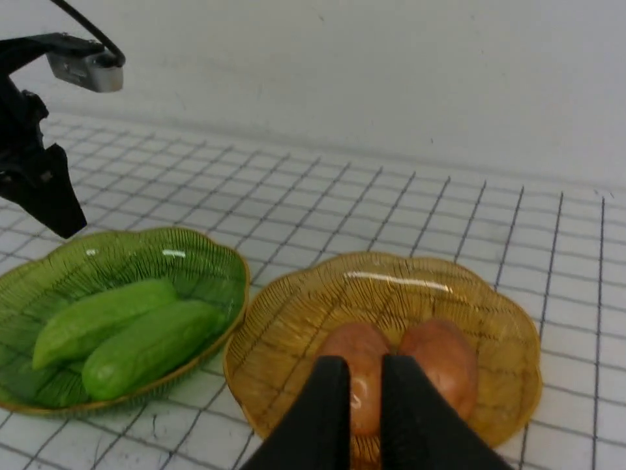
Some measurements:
**Question:** Find the depth of the spot at (66, 124). Use metres.
**Answer:** 1.024 m

**Question:** Find the depth of the amber plate @ (398, 281). Use metres.
**Answer:** 0.550 m

**Question:** Find the depth of the potatoes @ (443, 360). Use metres.
**Answer:** 0.411 m

**Question:** Find the depth of the spot at (144, 323). Use metres.
**Answer:** 0.499 m

